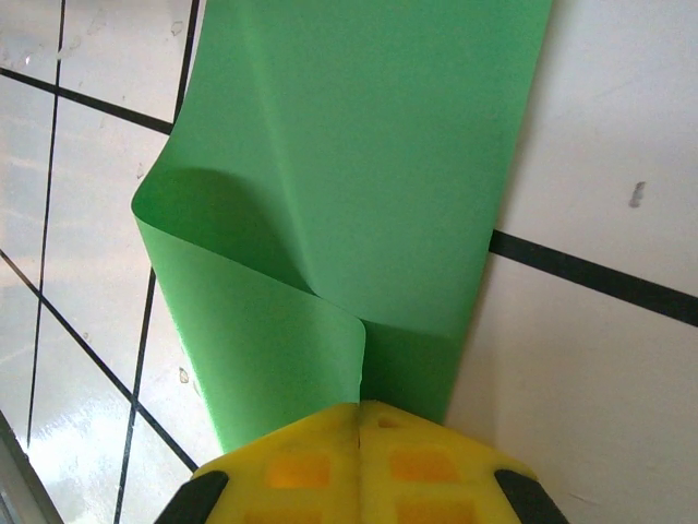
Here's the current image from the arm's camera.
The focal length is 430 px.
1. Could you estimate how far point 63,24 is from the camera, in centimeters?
Around 18.2 centimeters.
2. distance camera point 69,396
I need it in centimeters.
Roughly 20.0 centimeters from the viewpoint.
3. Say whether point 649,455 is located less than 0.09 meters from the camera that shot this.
yep
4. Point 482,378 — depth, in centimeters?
It's 7.9 centimeters away.
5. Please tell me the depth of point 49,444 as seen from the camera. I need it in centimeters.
Maybe 21.9 centimeters.
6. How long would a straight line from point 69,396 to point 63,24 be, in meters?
Best guess: 0.166 meters.
